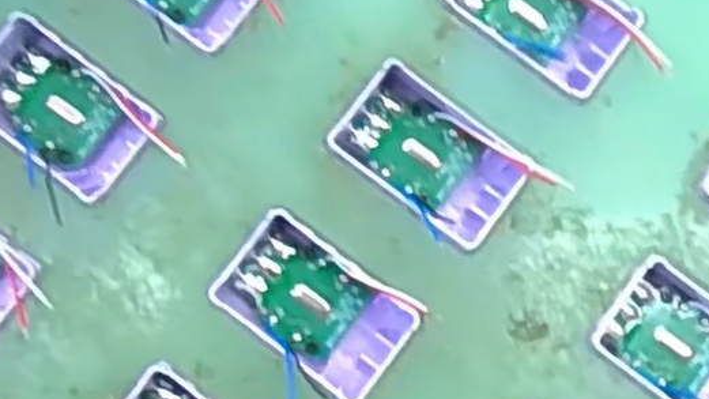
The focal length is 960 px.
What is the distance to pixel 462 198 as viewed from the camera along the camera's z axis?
0.560 ft

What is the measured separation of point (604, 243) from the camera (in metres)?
0.162

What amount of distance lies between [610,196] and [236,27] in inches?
2.77

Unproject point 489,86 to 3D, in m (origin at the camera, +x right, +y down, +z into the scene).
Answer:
(0.023, -0.019, 0.164)

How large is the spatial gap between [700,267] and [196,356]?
3.37 inches

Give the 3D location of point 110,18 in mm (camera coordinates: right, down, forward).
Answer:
(-42, -31, 166)

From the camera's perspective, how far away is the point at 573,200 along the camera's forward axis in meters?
0.163

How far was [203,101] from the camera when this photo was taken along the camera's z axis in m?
0.164

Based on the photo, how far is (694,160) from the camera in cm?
16.3

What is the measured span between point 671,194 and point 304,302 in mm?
66

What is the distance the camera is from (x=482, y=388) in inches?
6.32

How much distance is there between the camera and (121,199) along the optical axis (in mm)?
163

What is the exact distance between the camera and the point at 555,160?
0.163 m

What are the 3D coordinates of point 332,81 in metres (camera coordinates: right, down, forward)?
(-0.004, -0.020, 0.164)

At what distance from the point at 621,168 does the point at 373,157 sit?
0.043 meters

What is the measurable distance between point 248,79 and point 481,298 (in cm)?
5.4

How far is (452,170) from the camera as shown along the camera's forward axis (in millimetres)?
171
